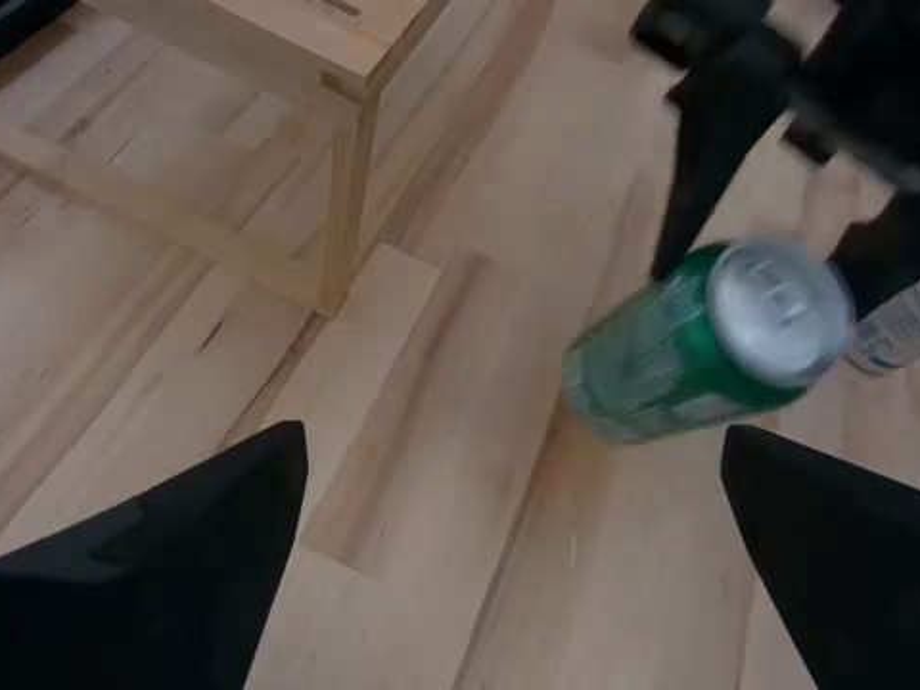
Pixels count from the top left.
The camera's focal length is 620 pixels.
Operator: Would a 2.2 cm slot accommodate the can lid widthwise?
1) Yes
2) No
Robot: 2) No
